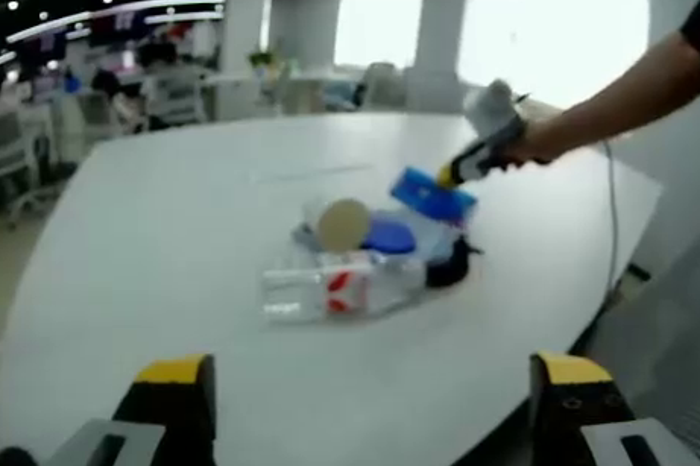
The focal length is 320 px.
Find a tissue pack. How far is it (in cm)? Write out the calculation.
Location: (431, 193)
Edges: (396, 181), (466, 214)
Size in the image = √((466 - 396)² + (214 - 181)²) = 77 px
True size ≈ 12.5 cm
Depth = focal length × true size / size in the image = 320 × 12.5 / 77 = 51.9 cm
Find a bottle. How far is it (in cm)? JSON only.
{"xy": [325, 292], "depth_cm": 31.0}
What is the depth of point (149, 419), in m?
0.060
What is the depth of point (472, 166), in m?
0.442
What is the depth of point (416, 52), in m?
3.138
